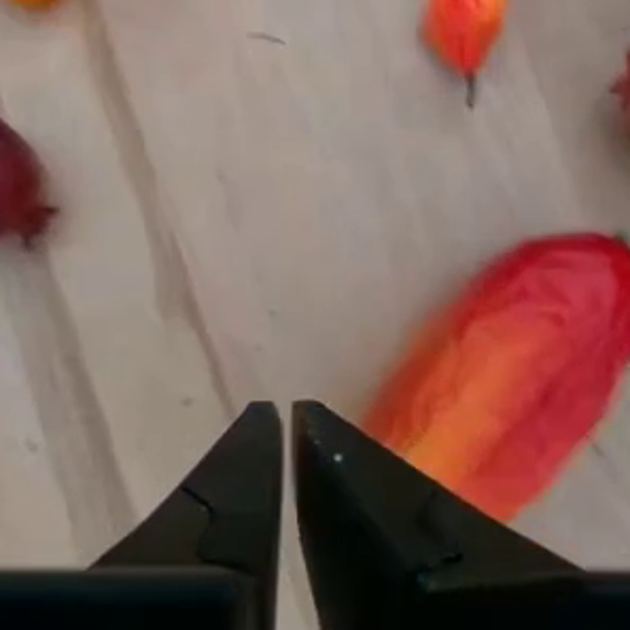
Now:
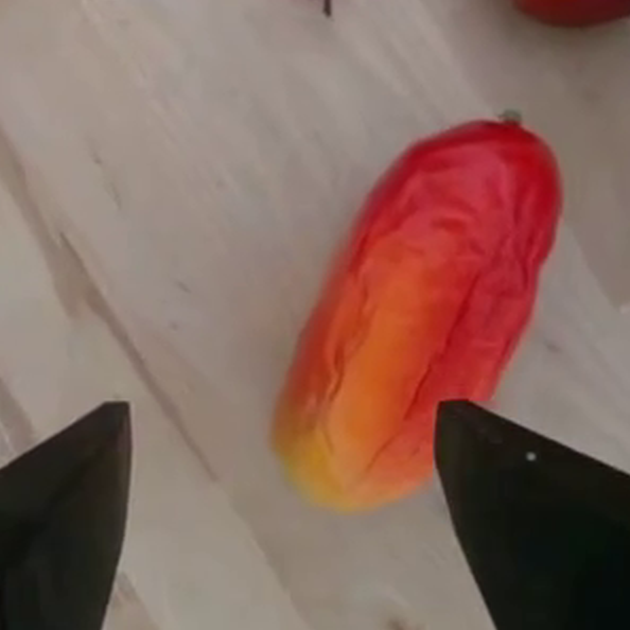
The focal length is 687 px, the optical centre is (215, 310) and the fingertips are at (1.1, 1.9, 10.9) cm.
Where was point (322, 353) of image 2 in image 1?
[410, 403]
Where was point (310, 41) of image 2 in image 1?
[441, 124]
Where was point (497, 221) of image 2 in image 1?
[594, 325]
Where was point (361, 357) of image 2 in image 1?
[450, 415]
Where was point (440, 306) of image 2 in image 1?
[529, 387]
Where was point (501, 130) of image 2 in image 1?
[612, 246]
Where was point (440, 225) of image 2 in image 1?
[543, 316]
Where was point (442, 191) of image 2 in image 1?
[551, 287]
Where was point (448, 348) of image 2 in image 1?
[527, 426]
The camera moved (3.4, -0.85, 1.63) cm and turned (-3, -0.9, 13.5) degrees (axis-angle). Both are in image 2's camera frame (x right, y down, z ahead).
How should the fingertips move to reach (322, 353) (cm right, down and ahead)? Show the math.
Match in image 1: (410, 403)
Lens distortion: small
Corrected for the turn = (410, 403) rotated by (3, 0.9, -13.5) degrees = (433, 318)
Disparity in x = 433 - 322 = 111 px
Pixels from centre = 433 - 215 = 218 px
Depth = (focal length * move right - pixels from centre * move ahead) / disparity = (687 * 3.4 - 218 * 1.63) / 111 = (2335.8 - 355.34) / 111 = 1980.46 / 111 = 17.8 cm
Right of the camera = (x - centre x) * depth / focal length = (322 - 215) * 17.8 / 687 = 2.8 cm
Down from the camera = (y - centre y) * depth / focal length = (353 - 310) * 17.8 / 687 = 1.1 cm
Offset = (right, down, depth) - fingertips = (2.8, 1.1, 17.8) - (1.1, 1.9, 10.9) = (1.7, -0.8, 6.9) cm
Would closing now pinch that exact spot? no
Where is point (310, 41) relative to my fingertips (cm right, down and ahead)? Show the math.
Match in image 1: (441, 124)
Lens distortion: small
Corrected for the turn = (441, 124) rotated by (3, 0.9, -13.5) degrees = (402, 34)
Disparity in x = 402 - 310 = 92 px
Pixels from centre = 402 - 215 = 187 px
Depth = (focal length * move right - pixels from centre * move ahead) / disparity = (687 * 3.4 - 187 * 1.63) / 92 = (2335.8 - 304.81) / 92 = 2030.99 / 92 = 22.1 cm
Right of the camera = (x - centre x) * depth / focal length = (310 - 215) * 22.1 / 687 = 3.1 cm
Down from the camera = (y - centre y) * depth / focal length = (41 - 310) * 22.1 / 687 = -8.7 cm
Offset = (right, down, depth) - fingertips = (3.1, -8.7, 22.1) - (1.1, 1.9, 10.9) = (2.0, -10.6, 11.2) cm
Would closing now pinch that exact spot? no
